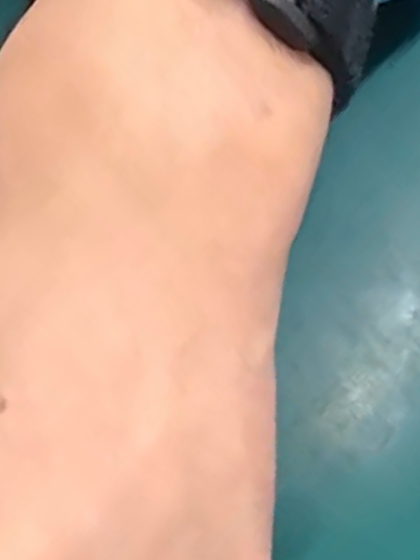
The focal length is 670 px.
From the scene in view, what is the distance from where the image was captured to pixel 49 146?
0.107 m

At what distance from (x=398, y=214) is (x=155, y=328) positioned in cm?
11.1

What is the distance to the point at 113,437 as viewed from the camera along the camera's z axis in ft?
0.336

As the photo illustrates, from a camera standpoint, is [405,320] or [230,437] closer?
[230,437]

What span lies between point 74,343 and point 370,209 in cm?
11.8

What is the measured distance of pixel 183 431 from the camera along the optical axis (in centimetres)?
10.7

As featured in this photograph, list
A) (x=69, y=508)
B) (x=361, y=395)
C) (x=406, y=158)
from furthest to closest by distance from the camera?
(x=406, y=158)
(x=361, y=395)
(x=69, y=508)

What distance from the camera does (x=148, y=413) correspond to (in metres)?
0.105

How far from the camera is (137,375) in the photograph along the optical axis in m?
0.104

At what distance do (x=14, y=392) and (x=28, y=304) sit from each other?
13 millimetres

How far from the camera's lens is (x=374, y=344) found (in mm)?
182

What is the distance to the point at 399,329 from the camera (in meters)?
0.182

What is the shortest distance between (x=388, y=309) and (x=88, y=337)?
0.346 feet

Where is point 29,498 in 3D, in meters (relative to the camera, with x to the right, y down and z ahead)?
(-0.026, 0.031, 0.097)

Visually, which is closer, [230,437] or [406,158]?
[230,437]

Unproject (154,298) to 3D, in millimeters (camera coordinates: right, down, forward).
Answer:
(-8, 3, 107)

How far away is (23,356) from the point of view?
100mm

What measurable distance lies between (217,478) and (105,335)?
0.030 meters

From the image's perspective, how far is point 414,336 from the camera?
18.1 centimetres

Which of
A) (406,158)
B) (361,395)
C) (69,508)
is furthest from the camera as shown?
(406,158)

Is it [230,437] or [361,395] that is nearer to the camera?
[230,437]

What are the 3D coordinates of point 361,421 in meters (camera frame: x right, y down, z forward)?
(0.041, 0.038, 0.176)
